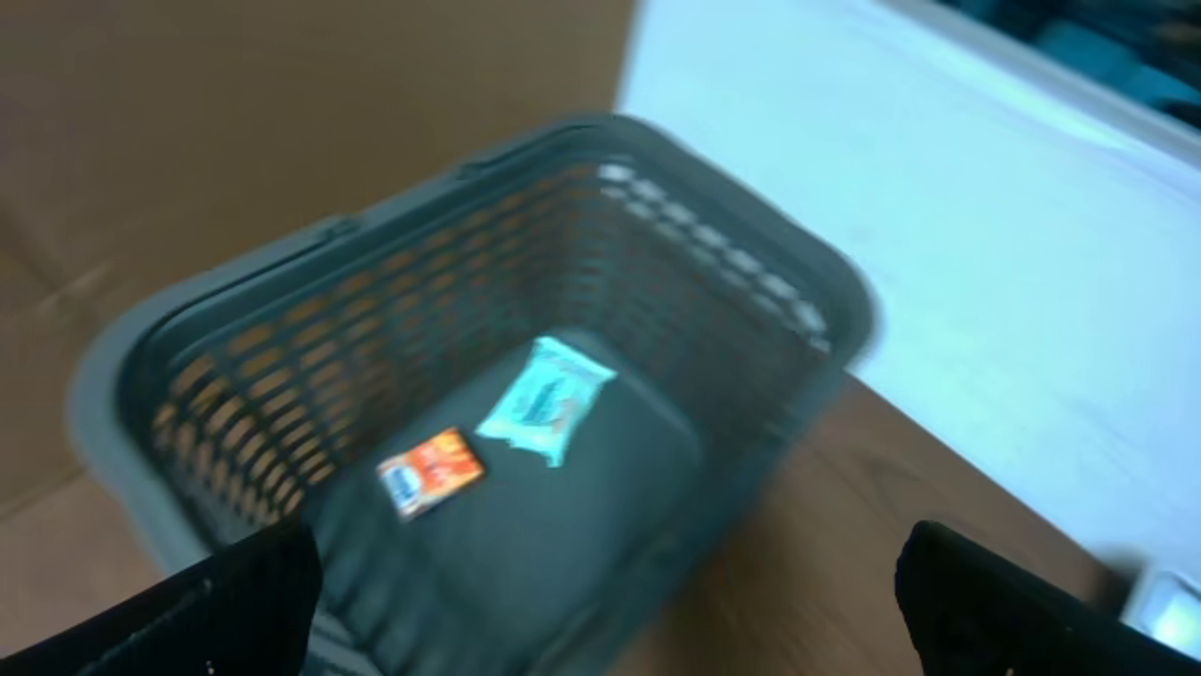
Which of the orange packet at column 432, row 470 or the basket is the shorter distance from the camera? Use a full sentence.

For the orange packet at column 432, row 470 versus the basket, closer to the camera is the basket.

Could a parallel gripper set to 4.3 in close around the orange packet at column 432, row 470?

Yes.

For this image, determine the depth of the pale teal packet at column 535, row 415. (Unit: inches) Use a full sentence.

The pale teal packet at column 535, row 415 is at a depth of 23.3 in.

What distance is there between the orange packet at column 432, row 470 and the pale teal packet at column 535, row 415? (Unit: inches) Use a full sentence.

The orange packet at column 432, row 470 and the pale teal packet at column 535, row 415 sit about 4.4 in from each other.

